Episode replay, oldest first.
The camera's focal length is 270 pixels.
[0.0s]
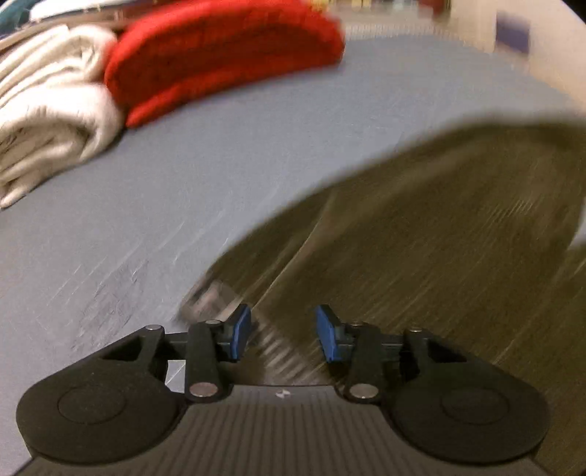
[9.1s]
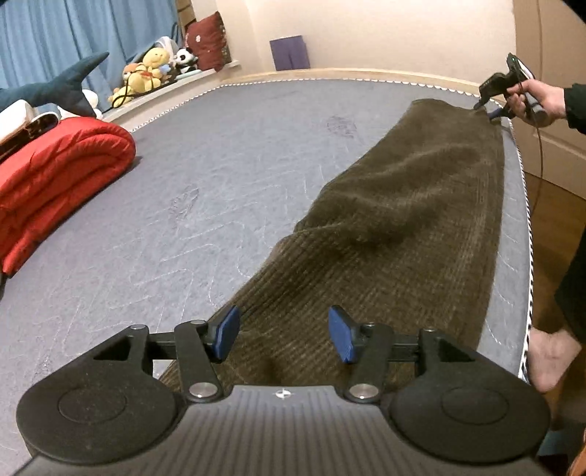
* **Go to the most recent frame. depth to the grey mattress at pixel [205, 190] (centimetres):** 47.6
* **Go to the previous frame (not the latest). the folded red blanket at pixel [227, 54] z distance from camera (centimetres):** 48.7
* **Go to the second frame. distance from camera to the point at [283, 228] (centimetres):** 35.4
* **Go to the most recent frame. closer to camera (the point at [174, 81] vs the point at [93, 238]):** point at [93, 238]
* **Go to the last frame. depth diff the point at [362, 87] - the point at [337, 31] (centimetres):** -29.7
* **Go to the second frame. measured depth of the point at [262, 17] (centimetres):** 125.1
